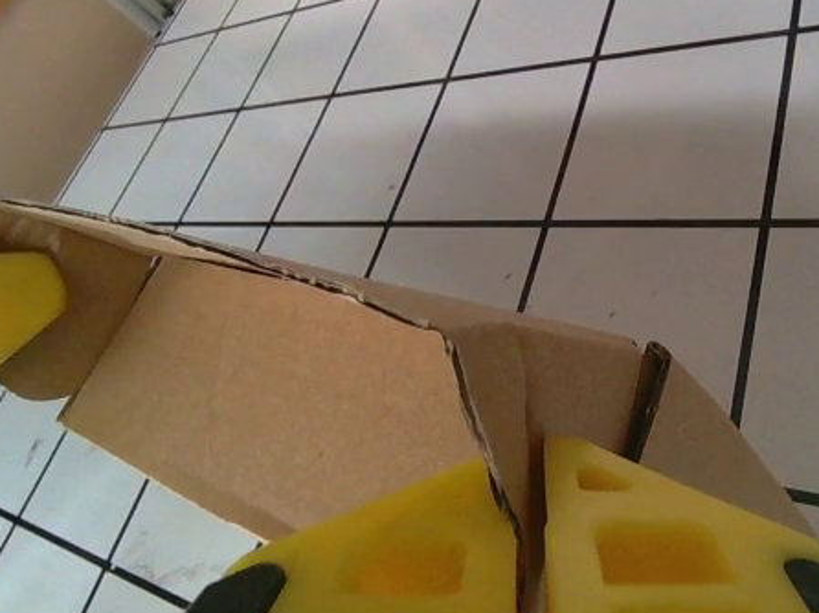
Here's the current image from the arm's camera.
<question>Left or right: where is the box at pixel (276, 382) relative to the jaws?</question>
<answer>Left, that's it.</answer>
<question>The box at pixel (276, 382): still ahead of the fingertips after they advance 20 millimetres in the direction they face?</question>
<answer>Yes.</answer>
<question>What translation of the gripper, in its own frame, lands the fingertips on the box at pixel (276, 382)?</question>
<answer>You'd move 53 millimetres to the left, 28 millimetres down and 56 millimetres forward.</answer>
